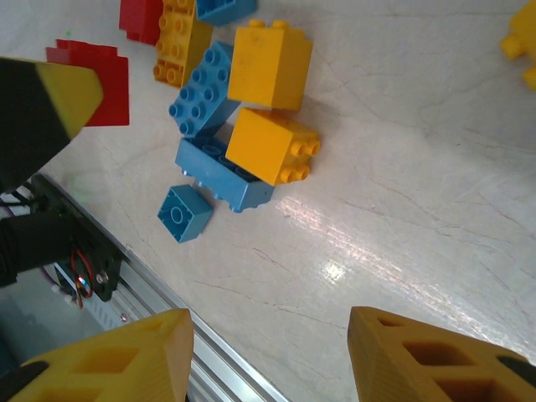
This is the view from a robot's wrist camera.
Shifting my gaze from the red lego seen at (138, 14) to the yellow brick seen at (270, 56) in this shot, do my eyes move left or right? Answer in JSON. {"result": "right"}
For a narrow frame that holds only half the photo, left or right, which half should go in so the red lego seen at (138, 14) is excluded? Answer in JSON. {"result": "right"}
